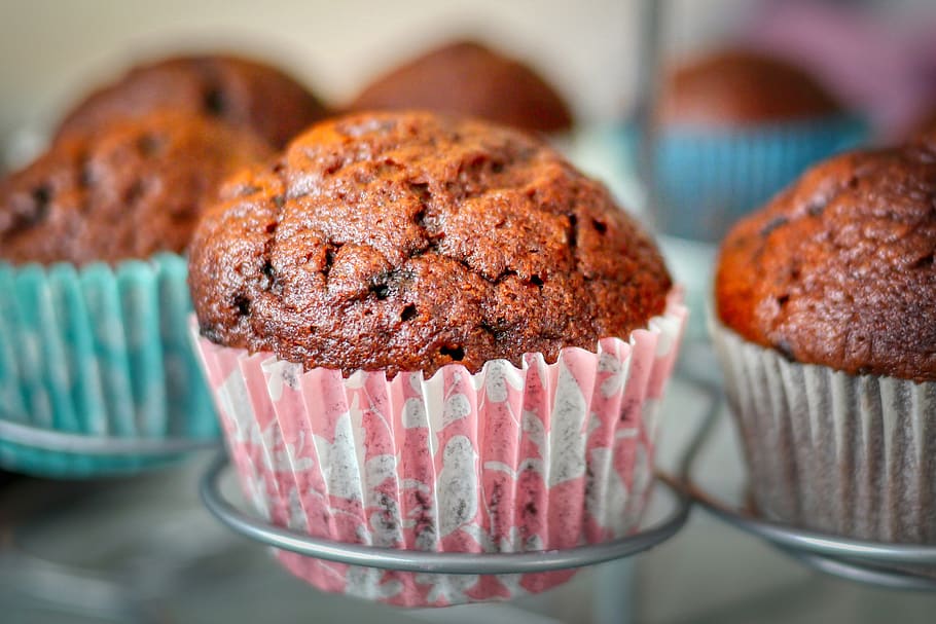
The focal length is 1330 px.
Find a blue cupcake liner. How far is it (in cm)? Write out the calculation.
Pixel: (733, 170)
Opposite edges: (655, 194), (865, 126)
Size in pixels = √((865 − 655)² + (194 − 126)²) = 221 px
Real size ≈ 6.1 cm
Distance from the camera = focal length × real size / size in pixels = 1330 × 6.1 / 221 = 36.7 cm
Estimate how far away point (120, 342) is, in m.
0.238
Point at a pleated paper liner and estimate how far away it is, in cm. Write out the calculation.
Pixel: (447, 457)
Opposite edges: (238, 470), (653, 445)
Size in pixels = √((653 − 238)² + (470 − 445)²) = 416 px
Real size ≈ 6.1 cm
Distance from the camera = focal length × real size / size in pixels = 1330 × 6.1 / 416 = 19.5 cm
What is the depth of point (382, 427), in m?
0.188
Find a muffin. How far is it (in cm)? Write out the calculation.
Pixel: (432, 346)
Opposite edges: (235, 178), (634, 523)
Size in pixels = √((634 − 235)² + (523 − 178)²) = 527 px
Real size ≈ 7.7 cm
Distance from the camera = focal length × real size / size in pixels = 1330 × 7.7 / 527 = 19.4 cm
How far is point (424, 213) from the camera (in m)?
0.195
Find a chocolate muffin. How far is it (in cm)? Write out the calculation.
Pixel: (420, 252)
Opposite edges: (193, 248), (658, 256)
Size in pixels = √((658 − 193)² + (256 − 248)²) = 465 px
Real size ≈ 6.8 cm
Distance from the camera = focal length × real size / size in pixels = 1330 × 6.8 / 465 = 19.4 cm
